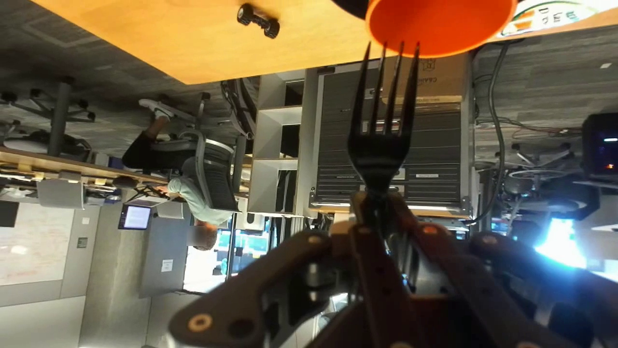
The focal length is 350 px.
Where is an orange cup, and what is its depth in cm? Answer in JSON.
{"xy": [451, 25], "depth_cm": 21.8}
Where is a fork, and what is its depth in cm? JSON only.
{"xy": [378, 149], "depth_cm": 15.8}
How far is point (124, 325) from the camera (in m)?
5.003
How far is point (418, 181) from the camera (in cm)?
136.1
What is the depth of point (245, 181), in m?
2.873
